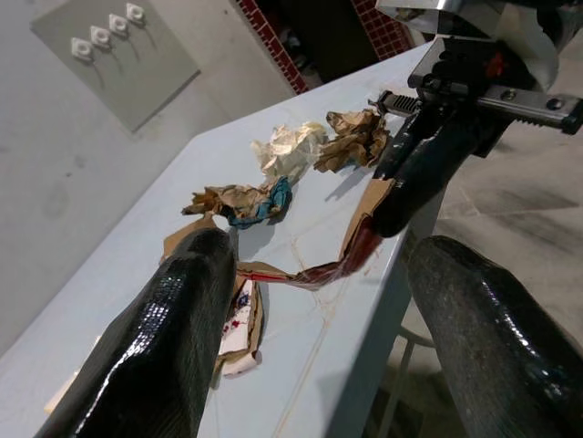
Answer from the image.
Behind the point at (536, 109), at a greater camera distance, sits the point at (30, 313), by 24.6 inches.
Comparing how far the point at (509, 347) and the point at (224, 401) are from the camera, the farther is the point at (224, 401).
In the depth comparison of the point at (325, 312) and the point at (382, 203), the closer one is the point at (382, 203).
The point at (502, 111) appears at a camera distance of 6.3 inches.
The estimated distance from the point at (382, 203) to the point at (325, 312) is 5.7 inches.
